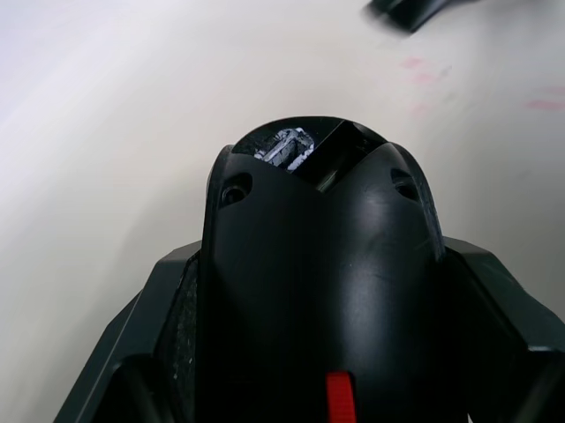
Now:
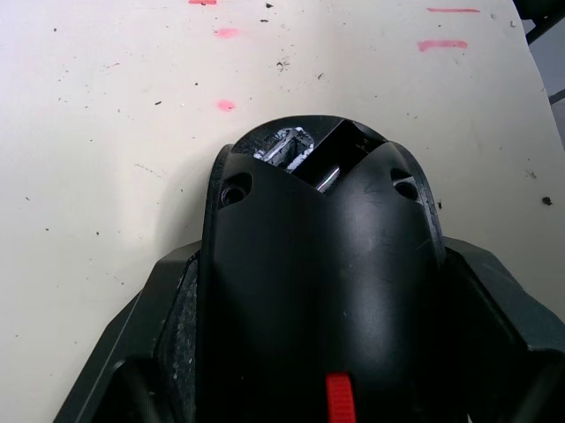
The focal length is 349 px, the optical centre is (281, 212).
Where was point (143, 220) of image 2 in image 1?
hidden
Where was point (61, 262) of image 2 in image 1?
hidden
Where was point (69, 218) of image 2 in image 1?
hidden
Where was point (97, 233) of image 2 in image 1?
hidden
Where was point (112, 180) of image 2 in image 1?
hidden
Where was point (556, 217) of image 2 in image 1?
out of view
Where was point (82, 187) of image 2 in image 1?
hidden
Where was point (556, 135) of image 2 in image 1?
out of view
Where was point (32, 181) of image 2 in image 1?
hidden
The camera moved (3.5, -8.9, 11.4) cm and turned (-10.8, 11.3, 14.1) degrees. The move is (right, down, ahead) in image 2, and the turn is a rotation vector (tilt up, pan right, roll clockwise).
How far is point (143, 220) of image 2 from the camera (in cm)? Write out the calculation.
In image 1: hidden, so can't triangulate
Depth ≈ 10.9 cm
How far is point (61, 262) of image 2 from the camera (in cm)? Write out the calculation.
In image 1: hidden, so can't triangulate
Depth ≈ 10.3 cm
